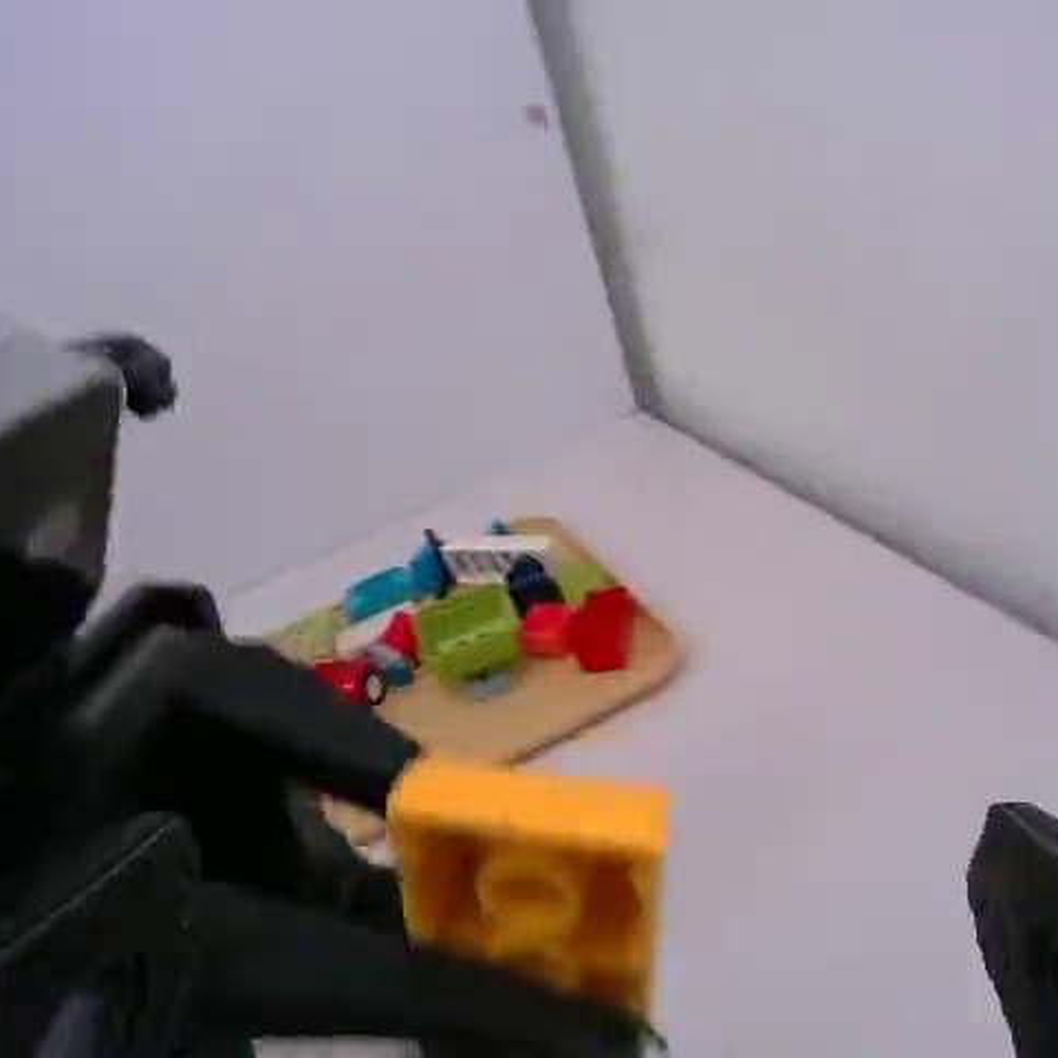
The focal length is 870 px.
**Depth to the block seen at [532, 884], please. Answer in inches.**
4.2

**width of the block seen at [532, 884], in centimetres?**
3.3

